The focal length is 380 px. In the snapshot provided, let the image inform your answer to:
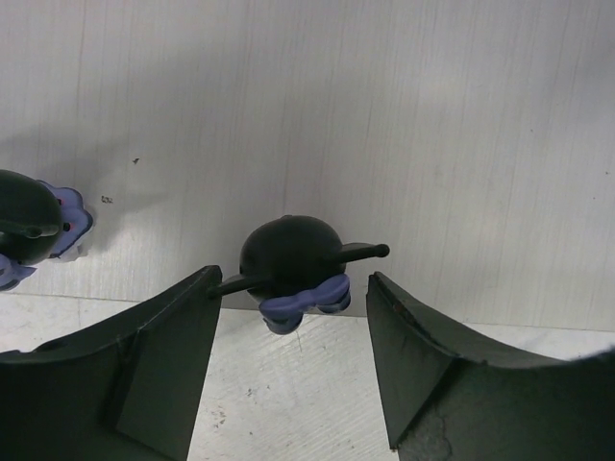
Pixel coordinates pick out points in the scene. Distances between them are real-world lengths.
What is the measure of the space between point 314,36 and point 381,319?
123 millimetres

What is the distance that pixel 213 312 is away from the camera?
0.465 ft

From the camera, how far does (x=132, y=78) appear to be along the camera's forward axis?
15.5 centimetres

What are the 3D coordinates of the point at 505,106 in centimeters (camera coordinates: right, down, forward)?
(9.7, -6.2, 18.1)

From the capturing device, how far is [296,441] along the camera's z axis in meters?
0.25

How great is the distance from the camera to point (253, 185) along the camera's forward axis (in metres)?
0.17

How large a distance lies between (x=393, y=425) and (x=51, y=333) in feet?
0.69

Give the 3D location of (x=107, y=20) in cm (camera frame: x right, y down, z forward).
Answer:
(-8.0, -8.7, 15.1)

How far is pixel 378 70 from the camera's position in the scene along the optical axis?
0.17m

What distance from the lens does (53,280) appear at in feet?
0.52

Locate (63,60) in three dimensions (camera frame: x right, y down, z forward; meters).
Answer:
(-0.097, -0.070, 0.150)

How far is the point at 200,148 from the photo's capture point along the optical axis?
6.37 inches

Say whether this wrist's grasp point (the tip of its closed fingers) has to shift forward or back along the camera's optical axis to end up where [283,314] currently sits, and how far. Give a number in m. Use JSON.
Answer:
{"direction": "back", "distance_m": 0.033}

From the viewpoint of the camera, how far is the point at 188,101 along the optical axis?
15.9 cm

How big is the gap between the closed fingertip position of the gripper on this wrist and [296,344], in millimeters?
110

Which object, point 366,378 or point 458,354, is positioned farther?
point 366,378

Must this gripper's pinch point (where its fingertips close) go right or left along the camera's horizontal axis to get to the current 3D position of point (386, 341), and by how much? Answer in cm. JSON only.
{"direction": "right", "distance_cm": 2.9}

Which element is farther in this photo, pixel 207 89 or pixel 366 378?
pixel 366 378

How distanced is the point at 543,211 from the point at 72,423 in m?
0.21

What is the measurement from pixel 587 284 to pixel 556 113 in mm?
91

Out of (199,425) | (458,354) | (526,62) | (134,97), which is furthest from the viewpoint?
(199,425)

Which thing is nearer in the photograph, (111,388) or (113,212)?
(111,388)

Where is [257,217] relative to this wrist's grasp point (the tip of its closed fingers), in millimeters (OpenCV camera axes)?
(-17, -25, 19)

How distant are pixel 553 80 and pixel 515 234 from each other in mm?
78

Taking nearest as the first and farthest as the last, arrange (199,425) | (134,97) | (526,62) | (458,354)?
1. (458,354)
2. (134,97)
3. (526,62)
4. (199,425)

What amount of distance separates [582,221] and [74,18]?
253 millimetres

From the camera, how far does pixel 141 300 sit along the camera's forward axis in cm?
16.5
